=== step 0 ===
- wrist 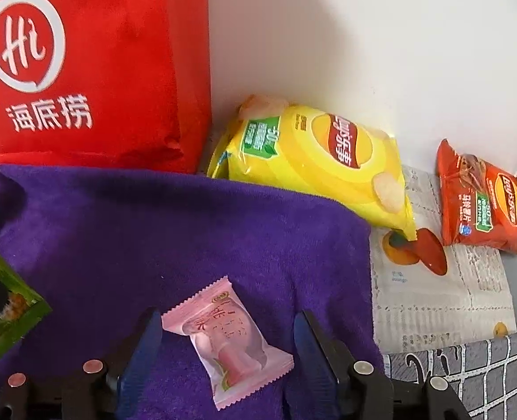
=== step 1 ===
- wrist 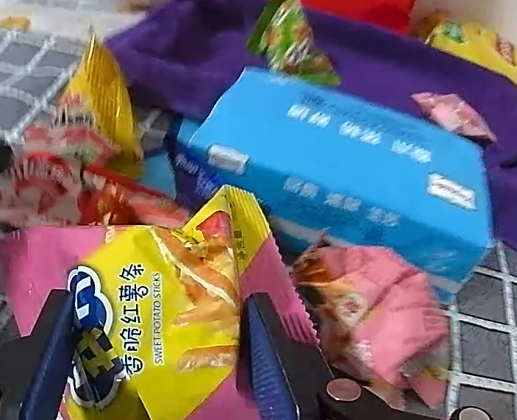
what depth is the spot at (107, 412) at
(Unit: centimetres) 9.9cm
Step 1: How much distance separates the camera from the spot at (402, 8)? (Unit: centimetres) 41.4cm
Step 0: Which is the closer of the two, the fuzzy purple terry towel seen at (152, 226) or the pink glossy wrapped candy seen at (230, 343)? The pink glossy wrapped candy
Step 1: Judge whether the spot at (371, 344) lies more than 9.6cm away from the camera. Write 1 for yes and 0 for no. 1
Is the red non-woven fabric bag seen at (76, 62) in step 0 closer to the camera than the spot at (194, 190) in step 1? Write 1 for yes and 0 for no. 1
